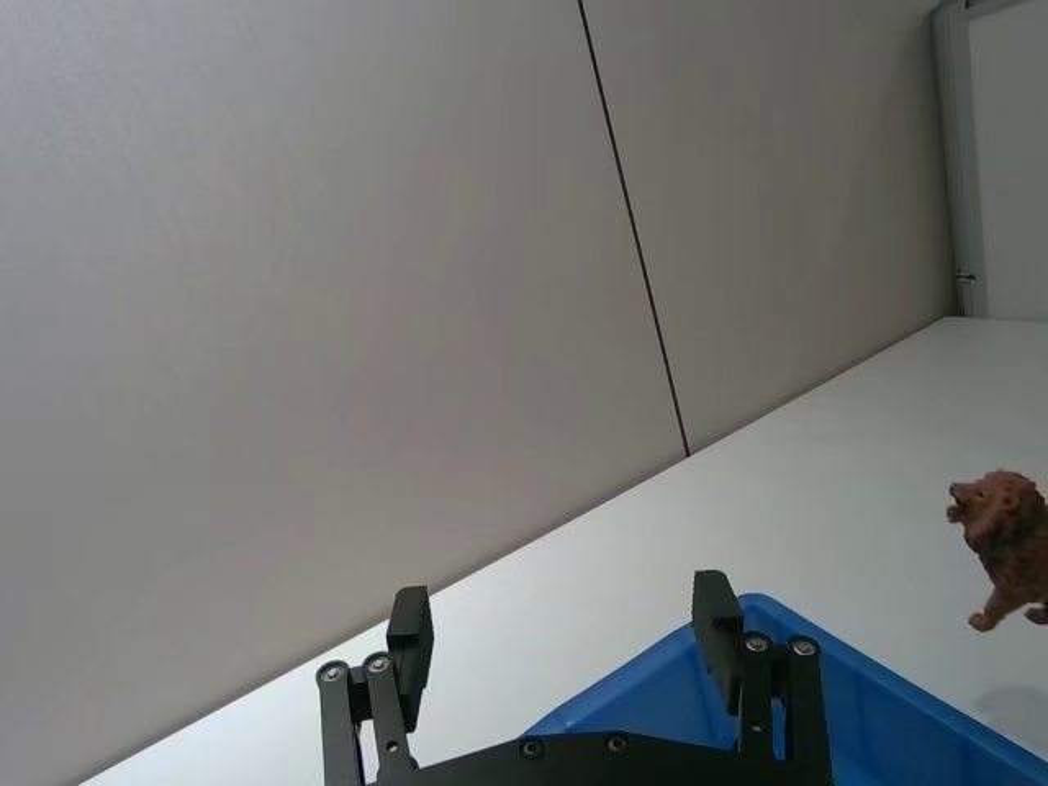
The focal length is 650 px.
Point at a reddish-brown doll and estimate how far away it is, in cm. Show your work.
Position in the image: (1002, 514)
Opposite edges: (991, 473), (1009, 612)
Size in pixels = sqrt((1009 - 991)**2 + (612 - 473)**2) = 140 px
Actual size ~ 5.7 cm
Depth = focal length * actual size / size in pixels = 650 * 5.7 / 140 = 26.5 cm
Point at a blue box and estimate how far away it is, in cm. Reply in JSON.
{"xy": [896, 736], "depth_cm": 26.8}
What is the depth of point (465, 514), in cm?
54.3
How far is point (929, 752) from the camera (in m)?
0.25
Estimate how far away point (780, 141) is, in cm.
64.4
